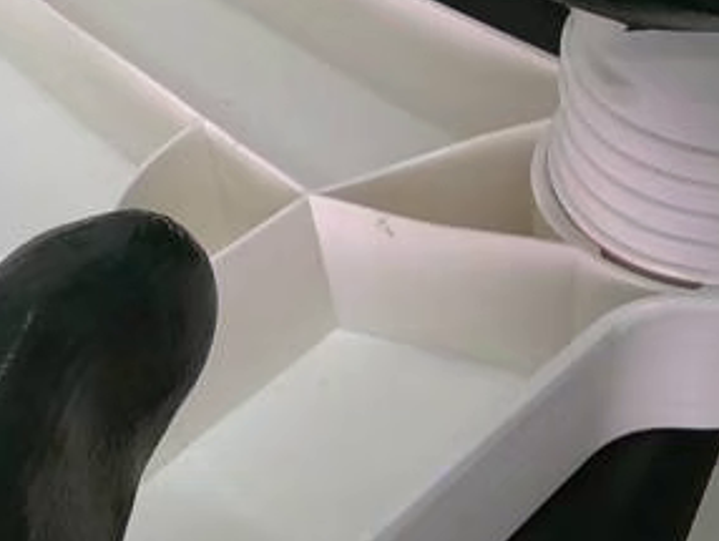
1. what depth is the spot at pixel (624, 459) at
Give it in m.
0.178m
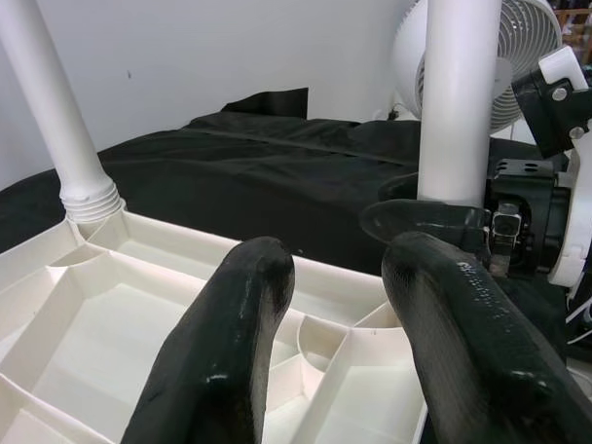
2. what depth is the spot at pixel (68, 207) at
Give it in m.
0.346m
